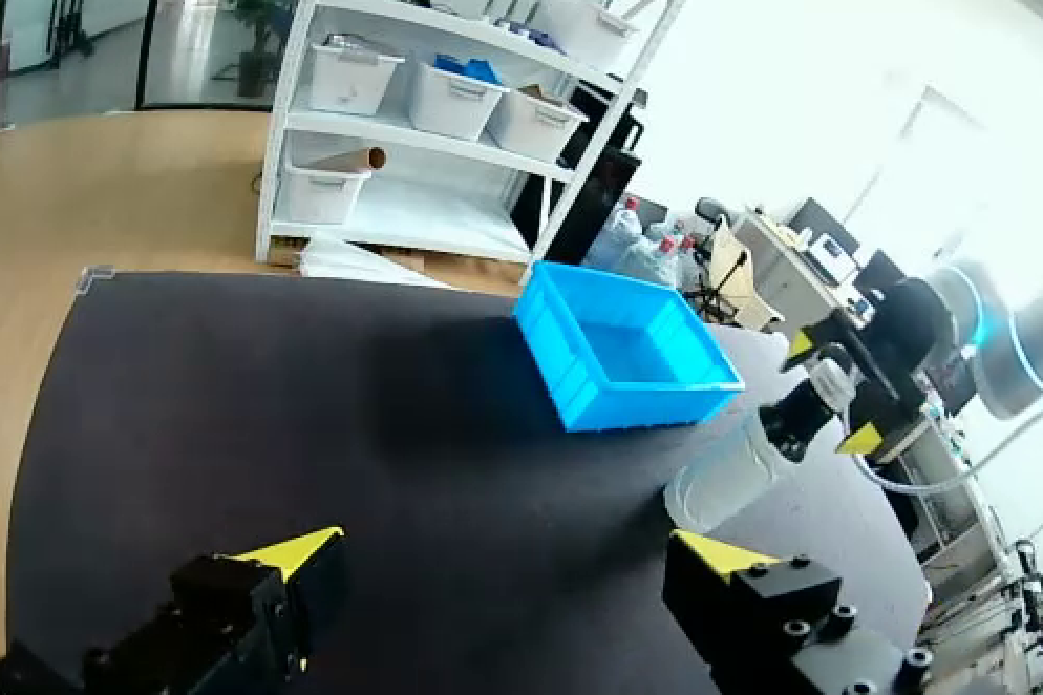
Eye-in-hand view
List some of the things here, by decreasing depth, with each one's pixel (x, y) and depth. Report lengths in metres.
white bottle: [622, 229], 1.861 m
white metal shelf: [399, 213], 1.557 m
white storage bin: [527, 124], 1.319 m
brown cardboard tube: [370, 158], 1.295 m
white storage bin: [305, 196], 1.256 m
white storage bin: [441, 101], 1.158 m
white metal shelf: [387, 127], 1.142 m
white storage bin: [345, 78], 1.018 m
blue plastic bin: [609, 349], 0.522 m
white bottle: [771, 441], 0.299 m

